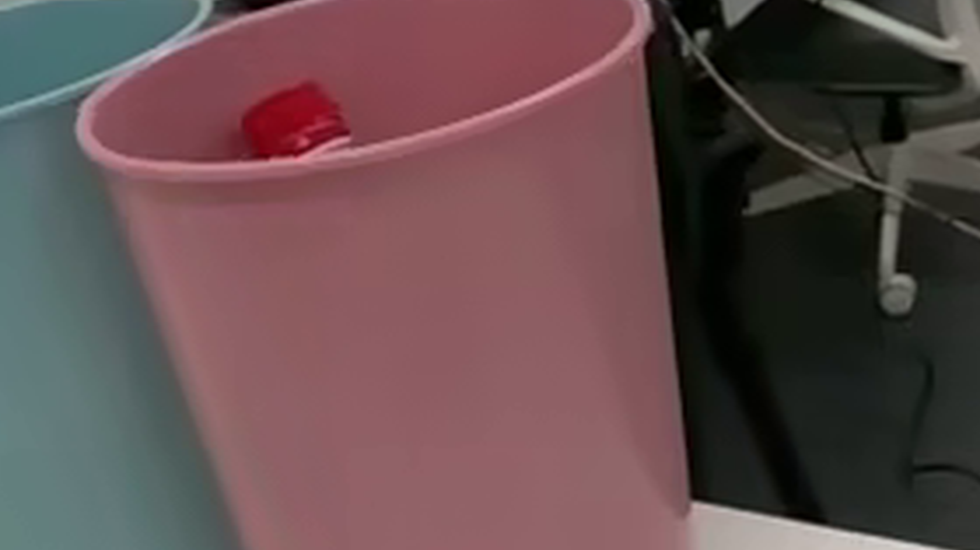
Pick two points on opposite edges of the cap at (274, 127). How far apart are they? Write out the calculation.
Physical size ≈ 3.3 cm
Opposite edges: (241, 136), (336, 112)
Apparent size = √((336 - 241)² + (136 - 112)²) = 98 px
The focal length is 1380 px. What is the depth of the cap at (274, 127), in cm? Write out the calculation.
Depth = focal length · physical size / apparent size = 1380 · 3.3 / 98 = 46.5 cm
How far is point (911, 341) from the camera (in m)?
2.240
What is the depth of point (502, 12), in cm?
44.6
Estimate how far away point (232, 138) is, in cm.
45.3
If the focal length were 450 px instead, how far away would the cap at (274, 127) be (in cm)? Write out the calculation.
Depth = focal length · physical size / apparent size = 450 · 3.3 / 98 = 15.2 cm
